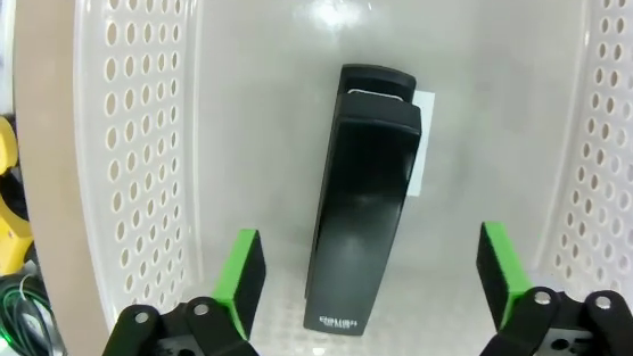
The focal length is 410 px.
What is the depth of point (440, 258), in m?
0.200
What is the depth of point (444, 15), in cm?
17.7
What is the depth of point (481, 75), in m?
0.183
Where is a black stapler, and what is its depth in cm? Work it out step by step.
Location: (362, 231)
Endpoints: (321, 194), (402, 207)
Apparent size = √((402 - 321)² + (207 - 194)²) = 82 px
True size ≈ 2.9 cm
Depth = focal length × true size / apparent size = 410 × 2.9 / 82 = 14.5 cm
